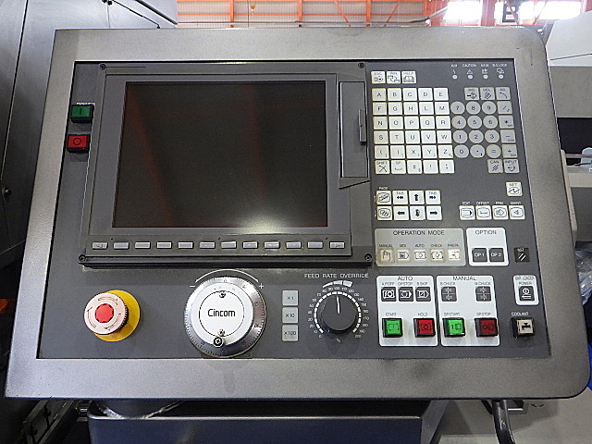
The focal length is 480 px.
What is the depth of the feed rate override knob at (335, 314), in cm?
46.5
